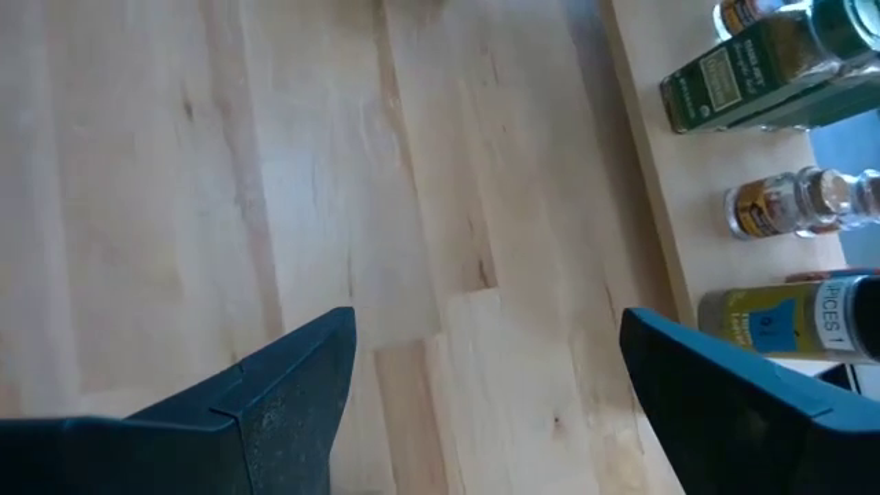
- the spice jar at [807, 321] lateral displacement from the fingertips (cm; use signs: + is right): +17.8
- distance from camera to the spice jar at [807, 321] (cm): 23.1
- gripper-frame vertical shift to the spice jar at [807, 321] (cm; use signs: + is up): -6.1
